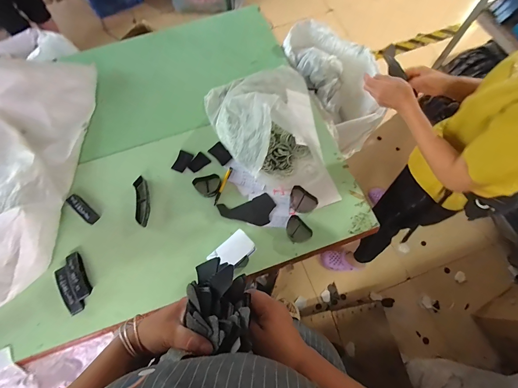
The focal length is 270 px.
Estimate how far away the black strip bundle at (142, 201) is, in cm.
84.1
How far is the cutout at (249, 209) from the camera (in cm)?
83.5
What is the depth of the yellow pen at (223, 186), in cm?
86.1
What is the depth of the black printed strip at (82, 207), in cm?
83.0
